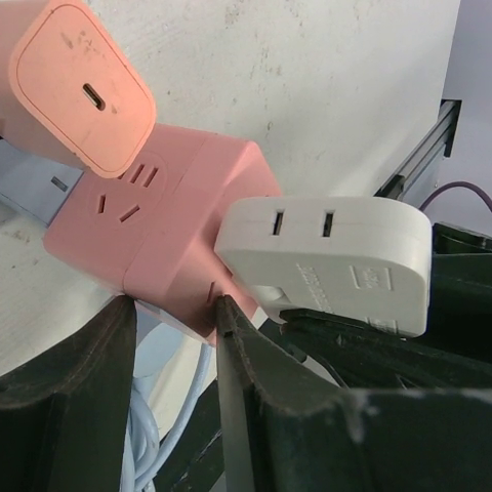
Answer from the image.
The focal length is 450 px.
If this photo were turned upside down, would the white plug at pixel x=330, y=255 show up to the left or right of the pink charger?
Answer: left
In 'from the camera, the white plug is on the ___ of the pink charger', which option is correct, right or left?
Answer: right
